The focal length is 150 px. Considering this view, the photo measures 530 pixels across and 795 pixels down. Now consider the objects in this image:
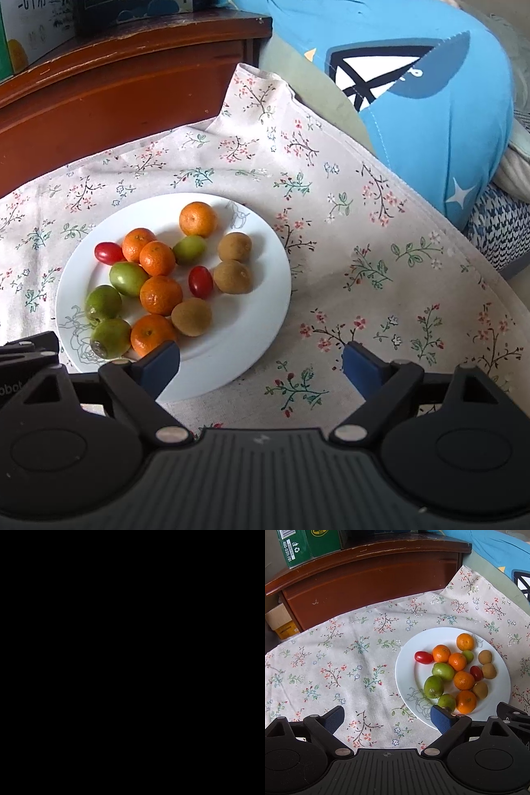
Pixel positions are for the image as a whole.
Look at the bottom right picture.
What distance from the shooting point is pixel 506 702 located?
19.4 centimetres

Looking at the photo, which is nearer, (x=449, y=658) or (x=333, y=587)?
(x=449, y=658)

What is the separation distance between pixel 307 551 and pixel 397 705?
32.1 centimetres

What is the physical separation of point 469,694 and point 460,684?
2.1 cm

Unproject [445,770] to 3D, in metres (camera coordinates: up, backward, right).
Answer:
(-0.040, -0.044, 0.019)

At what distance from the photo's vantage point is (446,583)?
37.0 centimetres

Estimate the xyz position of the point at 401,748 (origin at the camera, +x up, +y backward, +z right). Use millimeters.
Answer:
(-115, -182, 7)

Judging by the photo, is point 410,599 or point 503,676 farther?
point 410,599

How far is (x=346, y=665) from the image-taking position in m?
0.266

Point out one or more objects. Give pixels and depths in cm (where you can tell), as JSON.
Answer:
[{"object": "dark wooden cabinet", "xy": [367, 577], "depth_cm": 29.2}, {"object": "cardboard box", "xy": [279, 619], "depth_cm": 37.2}, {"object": "white plate", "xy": [407, 660], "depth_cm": 25.5}, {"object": "green carton", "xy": [305, 546]}]

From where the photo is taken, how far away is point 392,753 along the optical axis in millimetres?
55

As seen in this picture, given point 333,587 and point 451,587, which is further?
point 451,587

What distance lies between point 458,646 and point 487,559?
23.9 centimetres

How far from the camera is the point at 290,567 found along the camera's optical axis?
0.199 meters

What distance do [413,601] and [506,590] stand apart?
237 millimetres

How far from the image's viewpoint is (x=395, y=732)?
0.647 feet

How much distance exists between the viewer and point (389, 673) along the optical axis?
0.830 feet

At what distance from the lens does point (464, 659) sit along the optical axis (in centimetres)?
22.2
